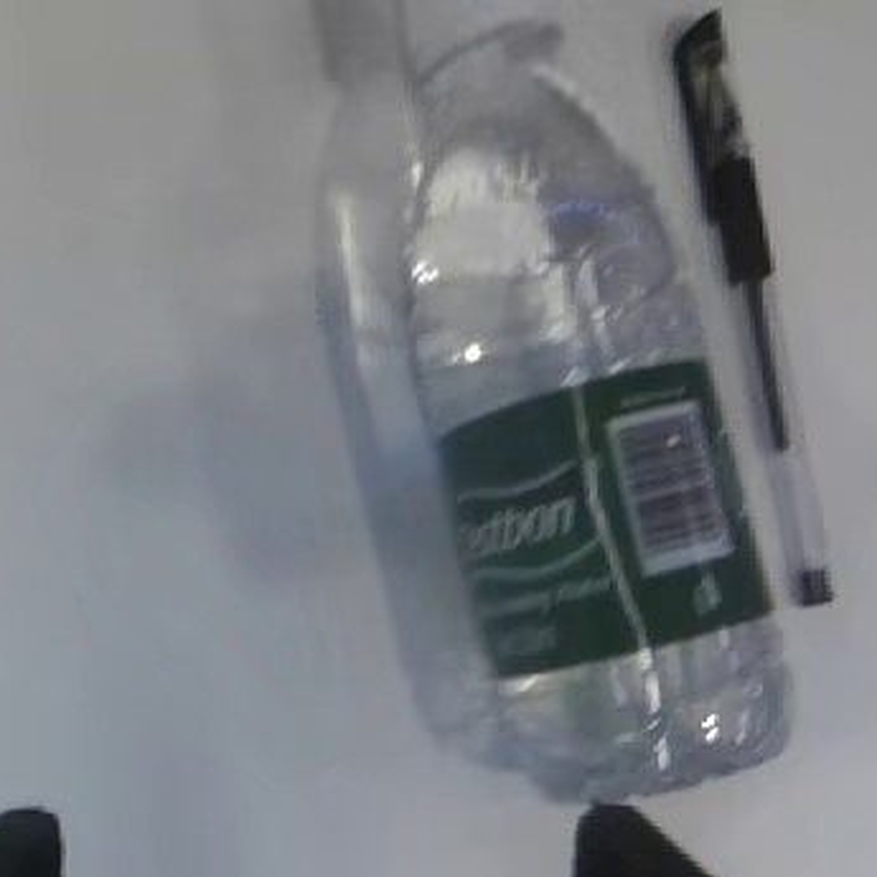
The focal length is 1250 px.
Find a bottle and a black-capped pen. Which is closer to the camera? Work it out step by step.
Bottle: pixel (636, 679), depth ≈ 24.5 cm
Black-capped pen: pixel (720, 151), depth ≈ 31.6 cm
Comparison: 24.5 < 31.6
Closer to the camera: bottle
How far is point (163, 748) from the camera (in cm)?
27.3
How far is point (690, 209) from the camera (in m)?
0.319
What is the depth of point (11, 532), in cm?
27.0
